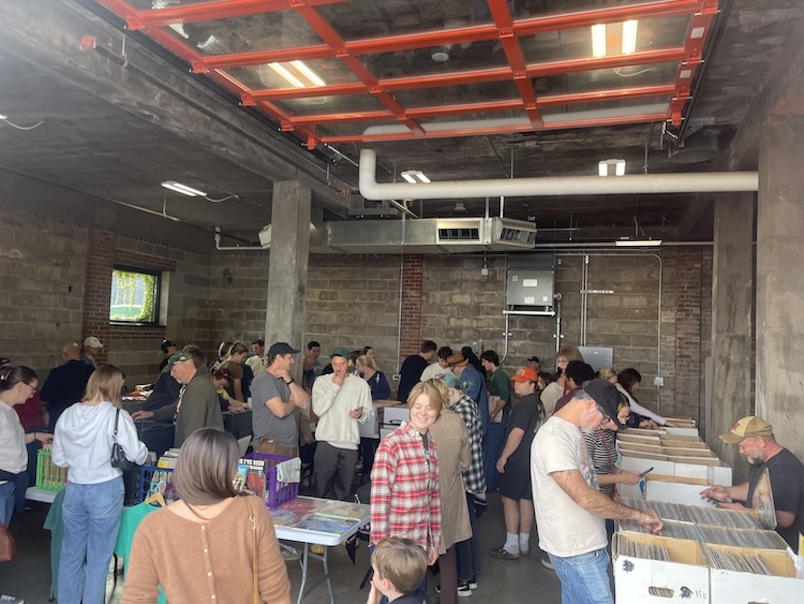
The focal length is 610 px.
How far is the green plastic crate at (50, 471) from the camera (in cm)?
417.2
